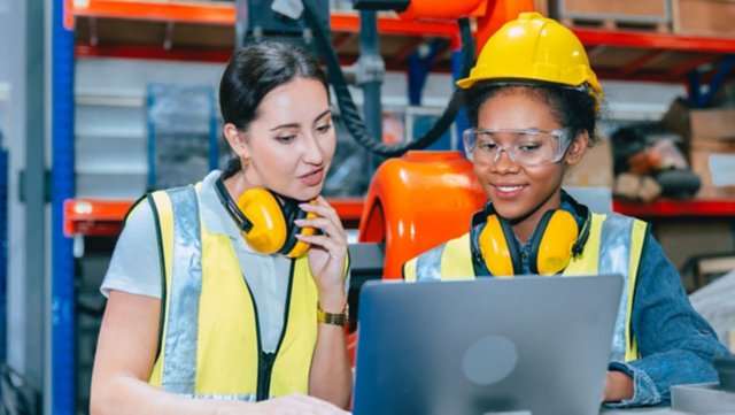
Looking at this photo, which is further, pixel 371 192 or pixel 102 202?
pixel 102 202

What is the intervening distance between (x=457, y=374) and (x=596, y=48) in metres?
3.83

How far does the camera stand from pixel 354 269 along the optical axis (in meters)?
2.33

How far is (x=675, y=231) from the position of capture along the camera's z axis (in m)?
4.44

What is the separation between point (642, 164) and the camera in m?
4.17

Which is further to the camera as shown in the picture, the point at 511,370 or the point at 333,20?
the point at 333,20

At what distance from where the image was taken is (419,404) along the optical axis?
3.58 feet

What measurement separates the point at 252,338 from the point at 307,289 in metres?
0.18

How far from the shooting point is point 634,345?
176 centimetres

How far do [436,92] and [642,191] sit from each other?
1.48 meters

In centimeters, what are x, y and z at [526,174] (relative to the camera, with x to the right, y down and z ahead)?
(35, -7, 183)

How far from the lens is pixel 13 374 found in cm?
402

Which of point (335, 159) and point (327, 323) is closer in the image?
point (327, 323)

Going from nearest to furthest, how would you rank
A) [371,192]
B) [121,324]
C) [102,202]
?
[121,324]
[371,192]
[102,202]

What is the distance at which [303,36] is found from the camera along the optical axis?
8.48 feet

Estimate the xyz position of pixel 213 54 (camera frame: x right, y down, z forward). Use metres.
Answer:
(-0.83, -0.82, 4.51)

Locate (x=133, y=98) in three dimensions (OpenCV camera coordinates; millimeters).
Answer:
(-1130, -527, 4055)

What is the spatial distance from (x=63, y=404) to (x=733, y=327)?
2.56 m

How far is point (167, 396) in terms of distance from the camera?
148 cm

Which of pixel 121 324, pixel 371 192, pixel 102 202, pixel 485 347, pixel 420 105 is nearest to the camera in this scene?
pixel 485 347

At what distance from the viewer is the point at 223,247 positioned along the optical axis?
5.80 ft

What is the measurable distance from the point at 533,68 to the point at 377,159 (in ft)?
5.40

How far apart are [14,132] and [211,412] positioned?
134 inches
